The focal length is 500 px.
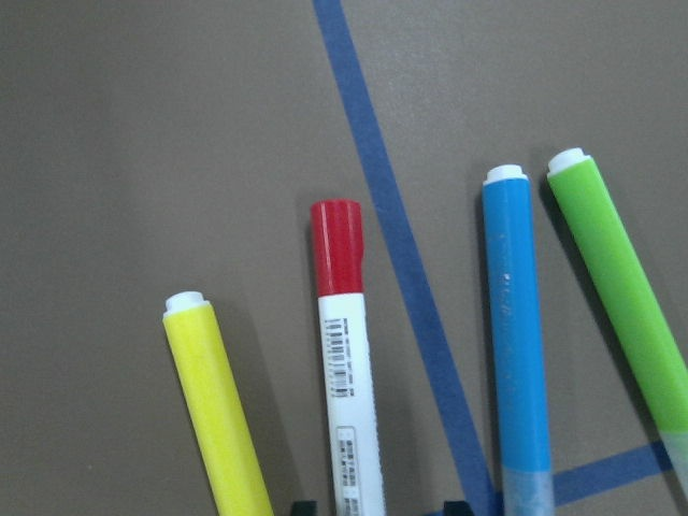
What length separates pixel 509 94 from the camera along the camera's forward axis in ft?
0.602

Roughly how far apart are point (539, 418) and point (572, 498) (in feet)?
0.115

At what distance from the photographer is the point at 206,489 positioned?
16.3cm

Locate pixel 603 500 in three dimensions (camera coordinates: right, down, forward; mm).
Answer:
(87, 80, 166)

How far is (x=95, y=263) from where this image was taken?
0.562 feet

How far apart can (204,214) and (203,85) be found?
0.157 ft

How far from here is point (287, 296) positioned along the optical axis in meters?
0.172

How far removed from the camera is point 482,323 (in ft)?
0.565

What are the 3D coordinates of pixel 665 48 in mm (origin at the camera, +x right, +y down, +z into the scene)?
(122, -80, 188)

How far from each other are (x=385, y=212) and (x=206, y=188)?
63 mm

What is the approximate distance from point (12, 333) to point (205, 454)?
3.09 inches

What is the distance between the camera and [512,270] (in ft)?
0.529

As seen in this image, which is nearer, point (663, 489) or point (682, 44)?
point (663, 489)

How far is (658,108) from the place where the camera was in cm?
18.4

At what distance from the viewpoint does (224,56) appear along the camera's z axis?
0.598ft

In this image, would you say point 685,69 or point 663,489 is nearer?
point 663,489

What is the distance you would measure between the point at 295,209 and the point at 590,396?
0.395 feet

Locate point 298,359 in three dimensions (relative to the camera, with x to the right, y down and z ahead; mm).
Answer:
(-16, 34, 170)

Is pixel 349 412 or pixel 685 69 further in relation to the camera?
pixel 685 69

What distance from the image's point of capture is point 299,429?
0.167 m
